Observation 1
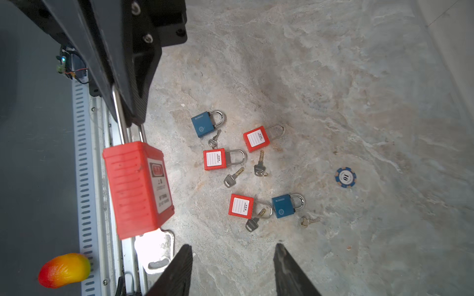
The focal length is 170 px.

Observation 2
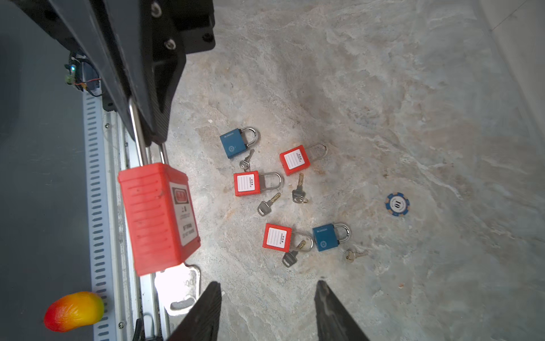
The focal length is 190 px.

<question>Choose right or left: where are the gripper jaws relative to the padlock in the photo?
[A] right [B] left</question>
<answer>[A] right</answer>
